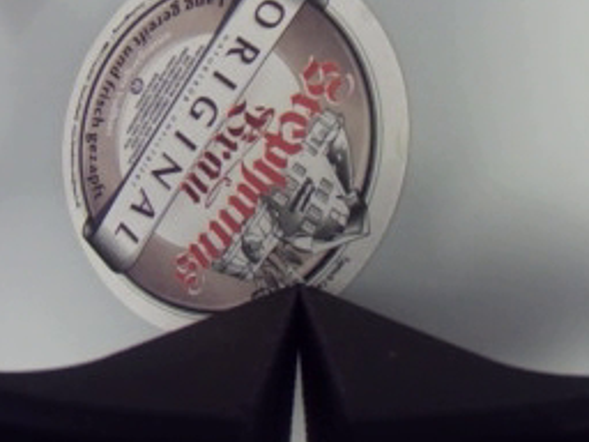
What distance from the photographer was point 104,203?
146 mm

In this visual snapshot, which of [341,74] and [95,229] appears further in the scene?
[95,229]

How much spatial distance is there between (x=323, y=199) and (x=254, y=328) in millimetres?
35

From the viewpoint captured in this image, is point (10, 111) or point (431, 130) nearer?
point (431, 130)

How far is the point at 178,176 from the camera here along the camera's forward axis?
135 millimetres

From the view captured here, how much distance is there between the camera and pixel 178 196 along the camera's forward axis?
135 millimetres

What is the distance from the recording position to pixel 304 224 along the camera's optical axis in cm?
11.9

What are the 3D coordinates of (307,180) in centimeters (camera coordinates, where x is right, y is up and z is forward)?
(0.3, 0.9, 12.0)

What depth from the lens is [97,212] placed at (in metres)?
0.15

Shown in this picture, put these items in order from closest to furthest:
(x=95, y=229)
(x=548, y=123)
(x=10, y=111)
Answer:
(x=548, y=123)
(x=95, y=229)
(x=10, y=111)

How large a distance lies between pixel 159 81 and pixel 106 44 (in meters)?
0.03

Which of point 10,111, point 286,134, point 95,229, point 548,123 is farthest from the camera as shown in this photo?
point 10,111

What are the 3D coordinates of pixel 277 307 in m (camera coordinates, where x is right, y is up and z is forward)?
(-0.004, -0.019, 0.113)

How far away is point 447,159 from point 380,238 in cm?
2.2

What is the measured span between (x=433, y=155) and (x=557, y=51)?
0.118ft

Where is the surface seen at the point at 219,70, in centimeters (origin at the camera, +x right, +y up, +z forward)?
(-2.0, 3.9, 13.2)

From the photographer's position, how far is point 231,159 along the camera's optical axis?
12.8 centimetres

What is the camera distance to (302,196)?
4.72 inches

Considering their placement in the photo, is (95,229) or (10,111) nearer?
(95,229)

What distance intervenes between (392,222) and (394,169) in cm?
1.1

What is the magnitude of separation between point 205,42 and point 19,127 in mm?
84

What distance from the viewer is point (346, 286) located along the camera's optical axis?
0.11 metres

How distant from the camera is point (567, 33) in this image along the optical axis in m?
0.10
